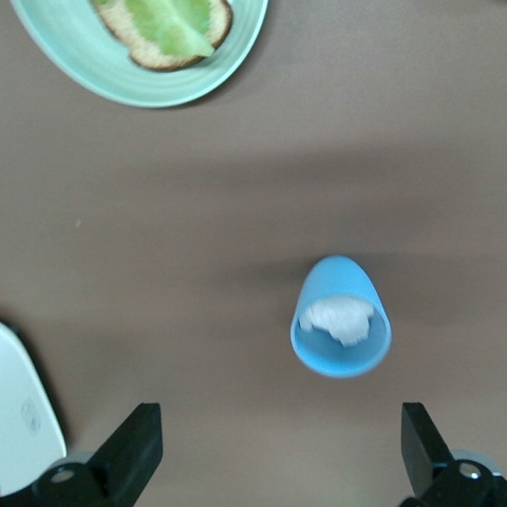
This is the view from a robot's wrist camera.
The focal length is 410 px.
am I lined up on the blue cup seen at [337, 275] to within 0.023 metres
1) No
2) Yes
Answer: 1
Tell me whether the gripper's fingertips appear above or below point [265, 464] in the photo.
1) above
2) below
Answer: 1
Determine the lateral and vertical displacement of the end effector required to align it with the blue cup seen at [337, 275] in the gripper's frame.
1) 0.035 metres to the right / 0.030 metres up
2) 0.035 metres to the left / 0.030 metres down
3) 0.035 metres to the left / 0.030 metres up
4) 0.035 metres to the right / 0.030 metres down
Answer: 1
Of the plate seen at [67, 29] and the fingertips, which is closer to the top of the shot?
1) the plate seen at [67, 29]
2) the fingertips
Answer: 1
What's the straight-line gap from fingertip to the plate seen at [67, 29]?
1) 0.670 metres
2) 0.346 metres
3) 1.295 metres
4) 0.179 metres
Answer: 2
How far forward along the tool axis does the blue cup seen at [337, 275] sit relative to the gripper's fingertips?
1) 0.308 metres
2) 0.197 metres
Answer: 2
